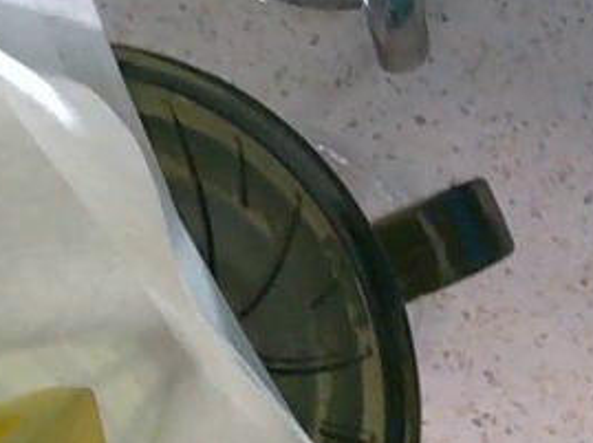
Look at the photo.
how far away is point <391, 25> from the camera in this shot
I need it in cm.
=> Roughly 22.3cm
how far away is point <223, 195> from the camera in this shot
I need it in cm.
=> Roughly 13.7cm
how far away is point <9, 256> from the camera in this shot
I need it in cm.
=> Roughly 14.1cm
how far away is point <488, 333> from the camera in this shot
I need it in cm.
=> Roughly 28.8cm
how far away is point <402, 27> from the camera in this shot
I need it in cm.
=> Roughly 22.3cm
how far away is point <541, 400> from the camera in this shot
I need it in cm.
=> Roughly 28.6cm
